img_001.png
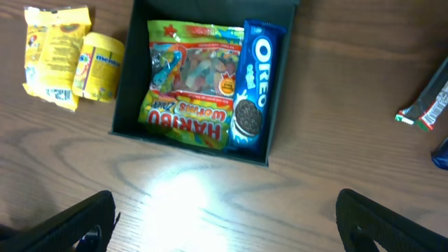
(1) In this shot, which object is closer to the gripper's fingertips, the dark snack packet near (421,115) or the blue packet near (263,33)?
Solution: the blue packet
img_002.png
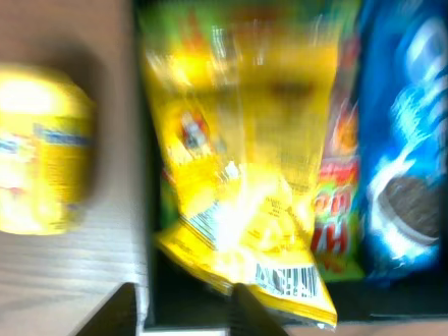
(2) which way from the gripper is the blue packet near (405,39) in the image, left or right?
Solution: right
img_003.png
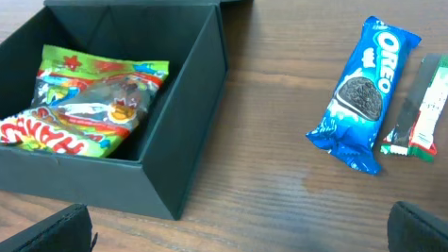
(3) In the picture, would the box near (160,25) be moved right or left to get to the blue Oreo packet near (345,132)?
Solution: right
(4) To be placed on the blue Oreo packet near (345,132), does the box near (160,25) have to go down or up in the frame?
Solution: down
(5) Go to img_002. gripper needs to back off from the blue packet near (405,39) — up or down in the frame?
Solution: down
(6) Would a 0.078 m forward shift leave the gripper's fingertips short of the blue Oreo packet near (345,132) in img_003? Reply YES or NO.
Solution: YES
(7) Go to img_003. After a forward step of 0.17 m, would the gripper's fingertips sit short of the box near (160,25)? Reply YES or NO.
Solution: YES
